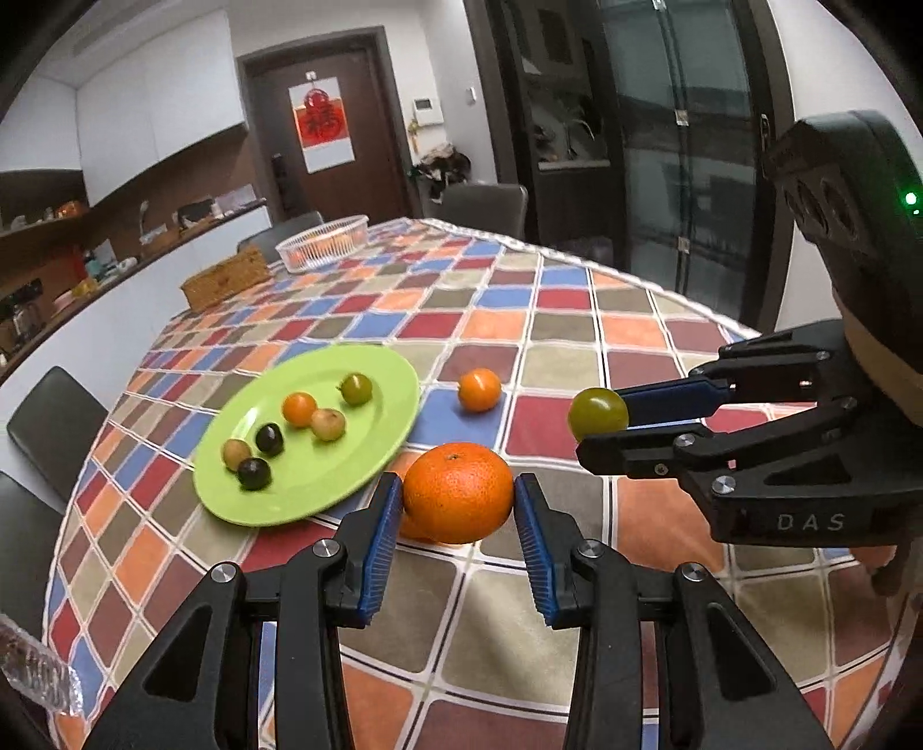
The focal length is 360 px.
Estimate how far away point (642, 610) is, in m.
0.062
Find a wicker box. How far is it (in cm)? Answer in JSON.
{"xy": [241, 272], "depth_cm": 79.3}
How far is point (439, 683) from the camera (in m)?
0.127
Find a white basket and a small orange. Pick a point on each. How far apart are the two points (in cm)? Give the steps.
White basket: pixel (334, 240), depth ≈ 79.6 cm
Small orange: pixel (460, 485), depth ≈ 11.2 cm
Offset in the image plane ≈ 51.2 cm
Depth offset = 79.6 - 11.2 = 68.4 cm
Distance = sqrt(offset in the image plane^2 + depth offset^2) = sqrt(51.2^2 + 68.4^2) = 85.4 cm
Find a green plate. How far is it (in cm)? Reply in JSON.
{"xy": [312, 475], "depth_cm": 24.5}
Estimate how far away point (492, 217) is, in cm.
72.3
